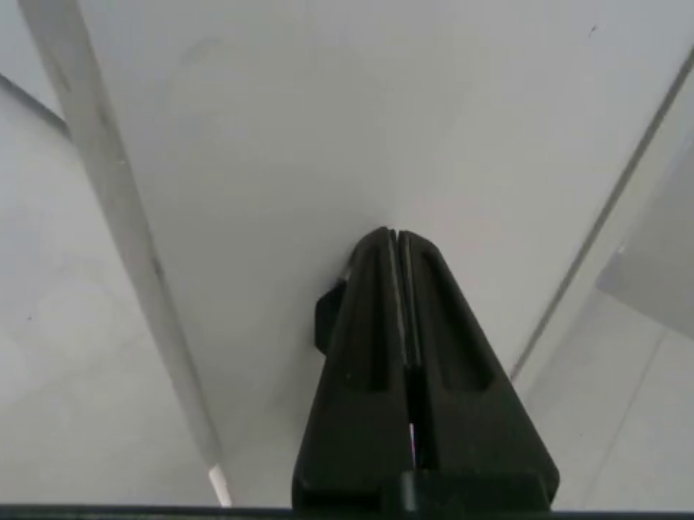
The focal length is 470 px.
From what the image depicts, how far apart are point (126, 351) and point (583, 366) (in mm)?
886

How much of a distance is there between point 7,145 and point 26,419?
3.180 ft

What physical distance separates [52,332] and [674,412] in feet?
3.897

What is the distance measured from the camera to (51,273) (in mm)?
1027

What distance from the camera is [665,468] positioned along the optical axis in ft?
2.551

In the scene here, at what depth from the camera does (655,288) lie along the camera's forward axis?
0.932m

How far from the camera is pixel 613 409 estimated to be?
856 millimetres

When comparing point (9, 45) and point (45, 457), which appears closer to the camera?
point (45, 457)

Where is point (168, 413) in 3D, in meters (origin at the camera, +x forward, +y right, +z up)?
(0.806, -0.302, -0.261)

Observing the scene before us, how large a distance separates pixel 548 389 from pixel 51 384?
2.966ft

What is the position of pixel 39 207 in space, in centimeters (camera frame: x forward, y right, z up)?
(119.2, -76.7, 13.2)

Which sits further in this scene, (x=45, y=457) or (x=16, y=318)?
(x=16, y=318)

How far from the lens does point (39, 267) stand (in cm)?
104.0

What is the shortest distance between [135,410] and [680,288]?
1036 millimetres

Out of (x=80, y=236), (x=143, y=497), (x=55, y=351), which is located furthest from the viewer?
(x=80, y=236)

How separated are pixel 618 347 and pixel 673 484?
0.282m

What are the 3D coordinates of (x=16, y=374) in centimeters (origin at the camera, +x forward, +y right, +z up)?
(84.7, -58.6, -20.4)

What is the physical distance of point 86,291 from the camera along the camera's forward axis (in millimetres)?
997

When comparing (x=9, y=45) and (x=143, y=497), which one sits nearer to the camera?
(x=143, y=497)

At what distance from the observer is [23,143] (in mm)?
1399

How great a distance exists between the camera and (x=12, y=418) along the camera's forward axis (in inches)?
31.01

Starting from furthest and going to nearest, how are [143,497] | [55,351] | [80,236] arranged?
[80,236] > [55,351] > [143,497]

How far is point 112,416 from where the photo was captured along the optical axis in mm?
799
